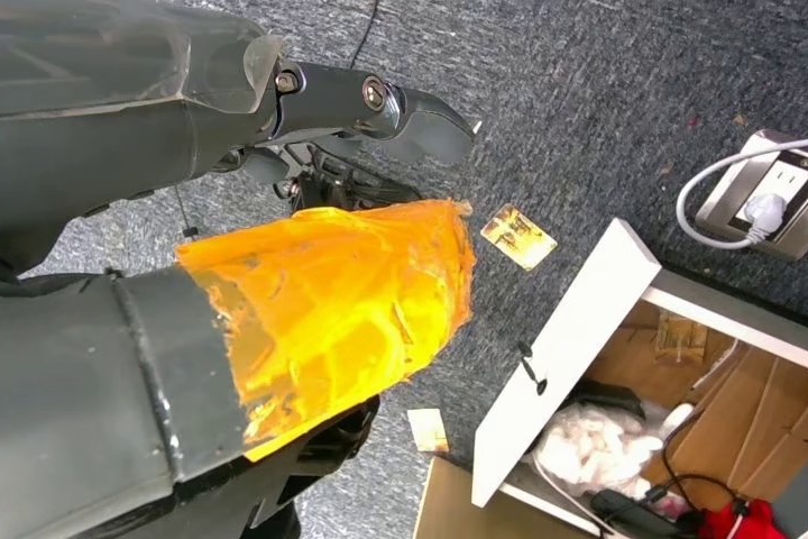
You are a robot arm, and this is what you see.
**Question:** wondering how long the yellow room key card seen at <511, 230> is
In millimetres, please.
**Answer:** I'd guess 86 mm.

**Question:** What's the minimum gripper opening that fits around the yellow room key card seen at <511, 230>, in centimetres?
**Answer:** My estimate is 5.4 cm.

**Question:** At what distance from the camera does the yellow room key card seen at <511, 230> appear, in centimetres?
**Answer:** 64.8 cm, roughly.

